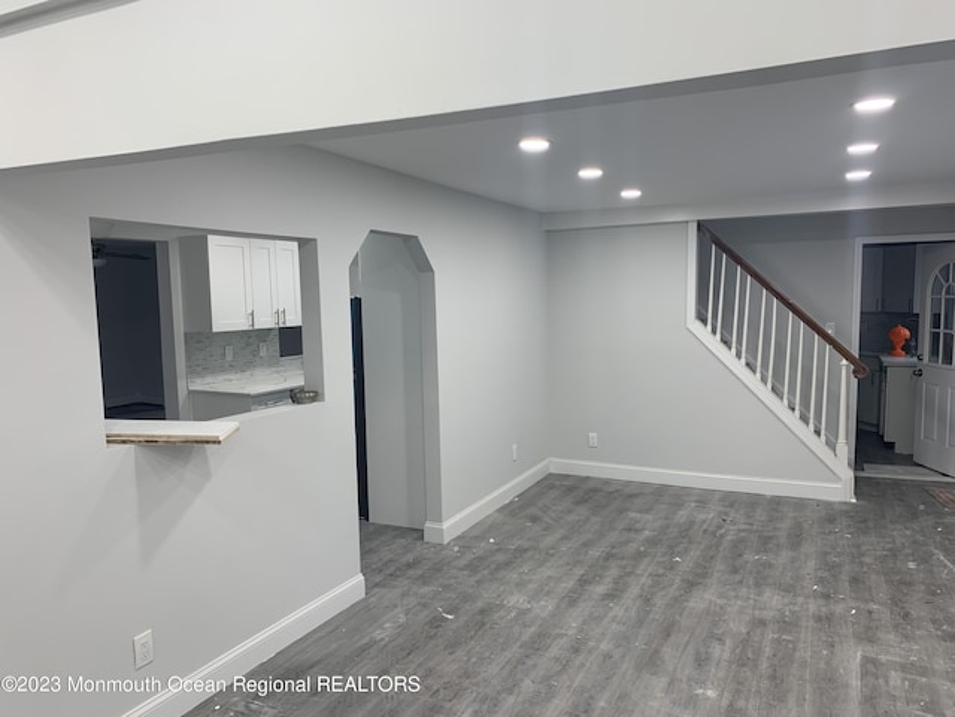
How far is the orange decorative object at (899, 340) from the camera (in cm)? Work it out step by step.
Opposite edges: (900, 324), (900, 357)
Actual size ≈ 34.1 cm
Size in pixels = 357 − 324 = 33 px
Focal length ≈ 670 px
Depth = focal length × actual size ÷ size in pixels = 670 × 34.1 ÷ 33 = 692.3 cm
